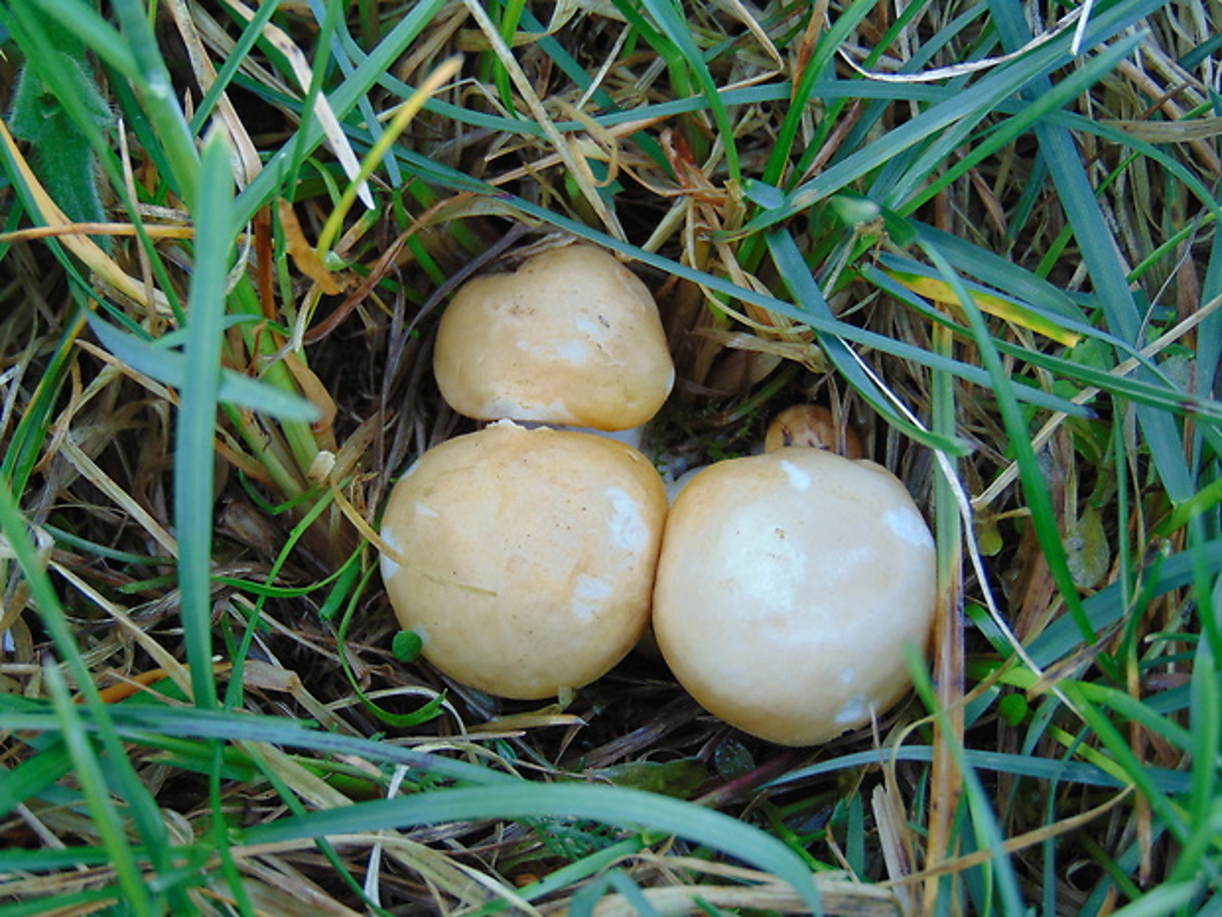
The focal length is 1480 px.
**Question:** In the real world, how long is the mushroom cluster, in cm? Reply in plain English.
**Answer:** Roughly 8.2 cm.

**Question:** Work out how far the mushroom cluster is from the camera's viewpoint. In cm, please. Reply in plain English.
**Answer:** It's about 22.2 cm away.

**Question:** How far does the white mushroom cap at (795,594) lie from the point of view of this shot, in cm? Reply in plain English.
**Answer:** Somewhere near 21.0 cm.

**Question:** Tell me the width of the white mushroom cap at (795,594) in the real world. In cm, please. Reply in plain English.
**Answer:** Somewhere near 4.0 cm.

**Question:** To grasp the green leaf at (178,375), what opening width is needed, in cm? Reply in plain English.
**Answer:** Approximately 0.5 cm.

